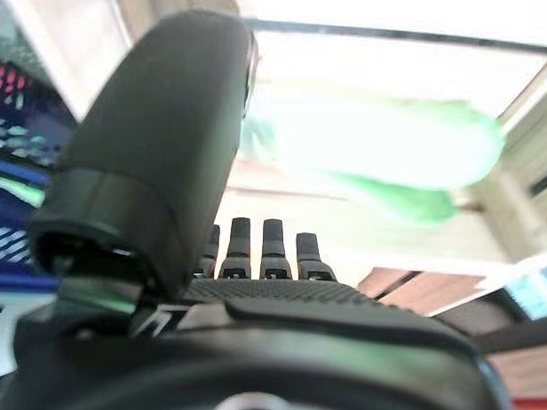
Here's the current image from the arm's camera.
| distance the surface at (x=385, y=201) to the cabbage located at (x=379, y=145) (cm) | 6 |
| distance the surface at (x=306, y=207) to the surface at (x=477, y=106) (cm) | 19 |
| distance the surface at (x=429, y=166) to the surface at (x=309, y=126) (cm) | 12 |
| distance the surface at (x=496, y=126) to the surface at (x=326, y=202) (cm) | 17 |
